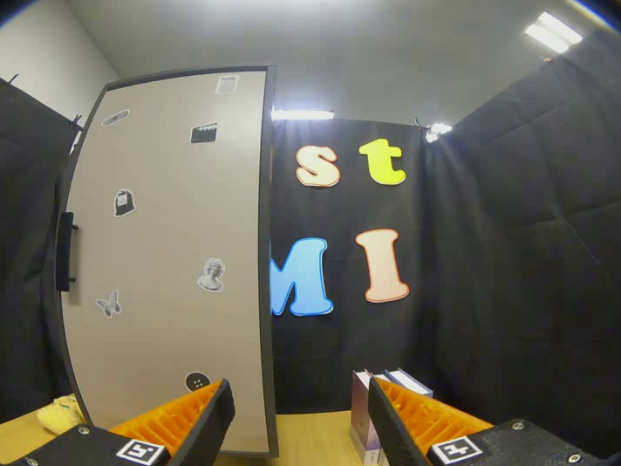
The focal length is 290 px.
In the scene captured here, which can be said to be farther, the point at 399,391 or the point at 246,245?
the point at 246,245

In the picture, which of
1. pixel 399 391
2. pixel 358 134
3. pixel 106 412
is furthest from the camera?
pixel 358 134

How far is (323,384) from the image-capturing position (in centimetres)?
99.6

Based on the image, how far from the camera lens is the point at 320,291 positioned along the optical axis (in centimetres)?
107.9

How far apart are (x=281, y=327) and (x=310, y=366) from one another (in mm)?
223

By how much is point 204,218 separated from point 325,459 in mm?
631

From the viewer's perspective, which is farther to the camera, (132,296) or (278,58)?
(278,58)

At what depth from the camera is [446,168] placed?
1021mm

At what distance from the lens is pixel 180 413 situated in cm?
9.2

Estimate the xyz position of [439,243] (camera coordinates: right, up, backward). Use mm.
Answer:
(486, -34, -979)

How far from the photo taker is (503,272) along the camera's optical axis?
26.36 inches

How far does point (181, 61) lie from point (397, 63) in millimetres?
1898

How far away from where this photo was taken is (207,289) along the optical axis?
0.374 meters

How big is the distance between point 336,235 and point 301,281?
10.45 inches

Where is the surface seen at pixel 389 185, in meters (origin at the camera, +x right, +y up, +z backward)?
(0.357, 0.248, -1.219)

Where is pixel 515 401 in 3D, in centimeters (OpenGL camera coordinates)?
(56.5, -48.9, -46.1)

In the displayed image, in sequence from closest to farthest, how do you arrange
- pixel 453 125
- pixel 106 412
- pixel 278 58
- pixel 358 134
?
pixel 106 412 < pixel 453 125 < pixel 358 134 < pixel 278 58

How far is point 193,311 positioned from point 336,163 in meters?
1.057

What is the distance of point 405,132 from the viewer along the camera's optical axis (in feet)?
4.181

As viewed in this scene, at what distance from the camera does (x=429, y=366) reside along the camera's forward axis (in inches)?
32.26

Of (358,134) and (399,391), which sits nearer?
(399,391)

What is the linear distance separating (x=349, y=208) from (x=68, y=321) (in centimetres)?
109.7

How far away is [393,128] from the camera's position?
1285mm
